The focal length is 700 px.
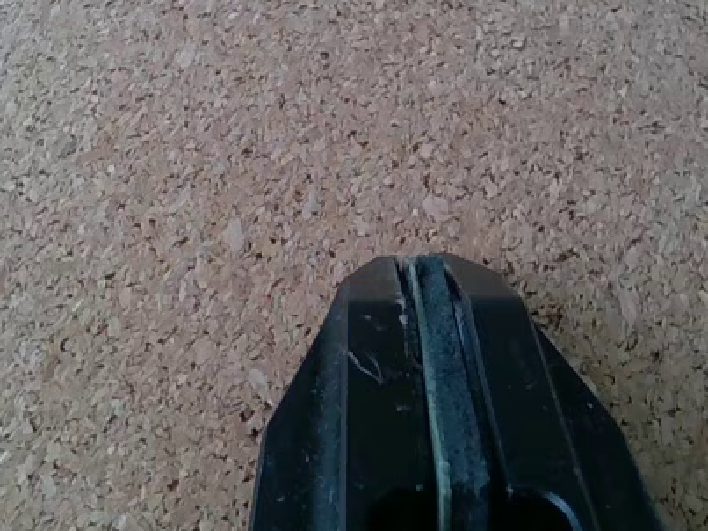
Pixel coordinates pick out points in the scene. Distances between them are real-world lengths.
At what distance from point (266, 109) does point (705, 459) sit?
8.7 cm

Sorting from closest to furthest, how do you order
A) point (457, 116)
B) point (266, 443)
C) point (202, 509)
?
point (266, 443) → point (202, 509) → point (457, 116)

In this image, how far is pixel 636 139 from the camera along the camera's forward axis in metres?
0.11

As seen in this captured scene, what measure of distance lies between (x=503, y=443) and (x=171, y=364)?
0.06 metres

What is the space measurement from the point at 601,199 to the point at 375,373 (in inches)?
2.32

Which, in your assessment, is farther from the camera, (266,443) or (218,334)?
(218,334)

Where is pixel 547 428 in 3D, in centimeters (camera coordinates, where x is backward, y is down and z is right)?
(-6.4, 1.5, 1.8)

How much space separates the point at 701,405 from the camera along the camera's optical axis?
9.8 cm

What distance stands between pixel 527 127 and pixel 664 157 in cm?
2.2

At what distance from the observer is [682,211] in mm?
108

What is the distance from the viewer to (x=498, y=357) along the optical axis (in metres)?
0.07

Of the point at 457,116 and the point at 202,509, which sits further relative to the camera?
the point at 457,116

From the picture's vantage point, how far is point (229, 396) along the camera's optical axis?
4.03 inches

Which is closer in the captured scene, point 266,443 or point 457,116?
point 266,443

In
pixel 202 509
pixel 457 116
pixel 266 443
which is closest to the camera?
pixel 266 443

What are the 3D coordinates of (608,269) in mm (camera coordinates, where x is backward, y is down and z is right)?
(-106, 1, 39)

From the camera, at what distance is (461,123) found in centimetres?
11.7

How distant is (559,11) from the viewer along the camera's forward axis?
4.87 inches

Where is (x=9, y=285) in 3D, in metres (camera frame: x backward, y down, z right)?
(-0.111, 0.003, -0.056)

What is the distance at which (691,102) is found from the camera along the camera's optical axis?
11.5 centimetres

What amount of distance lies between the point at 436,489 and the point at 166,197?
2.88 inches

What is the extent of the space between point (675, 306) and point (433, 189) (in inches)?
1.60

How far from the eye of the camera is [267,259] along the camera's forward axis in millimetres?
110
